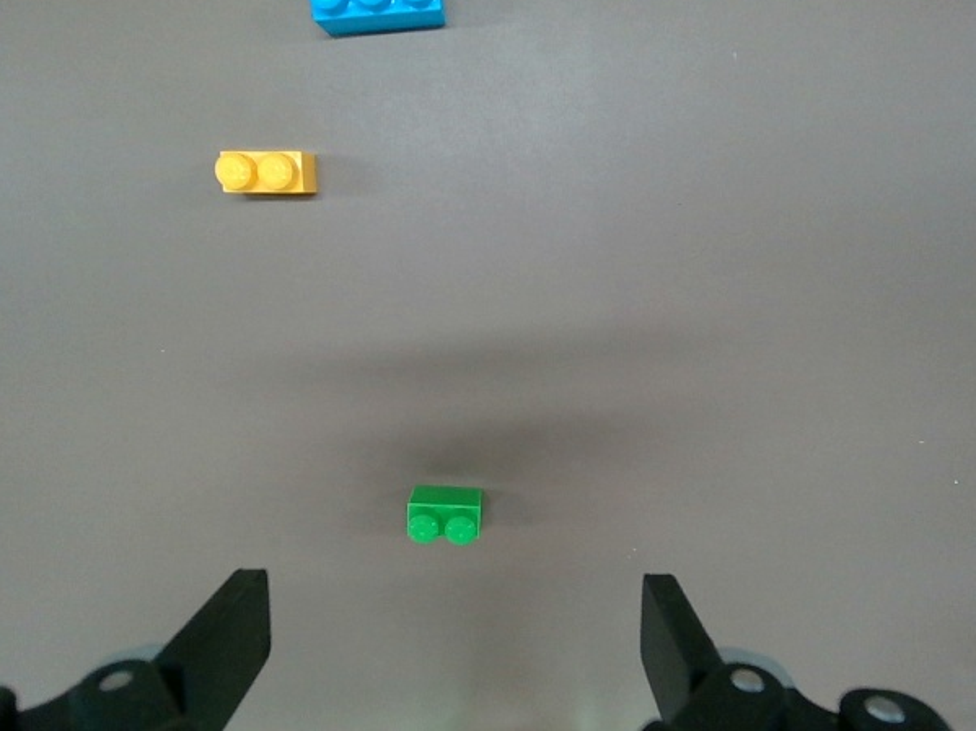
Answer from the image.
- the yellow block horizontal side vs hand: Left.
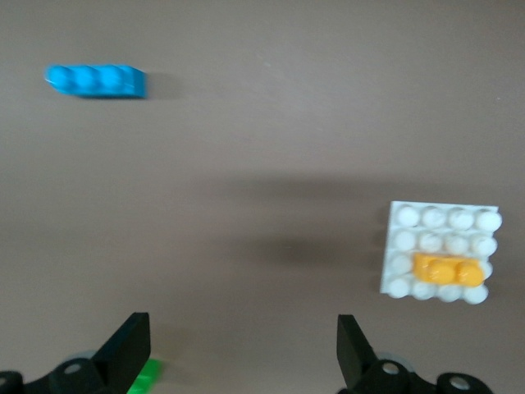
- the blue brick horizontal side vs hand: Left.
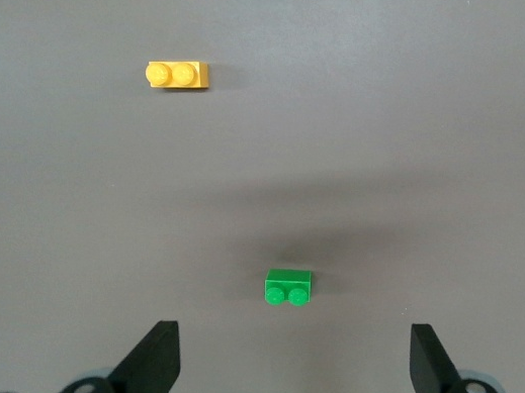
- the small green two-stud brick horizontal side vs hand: Left.
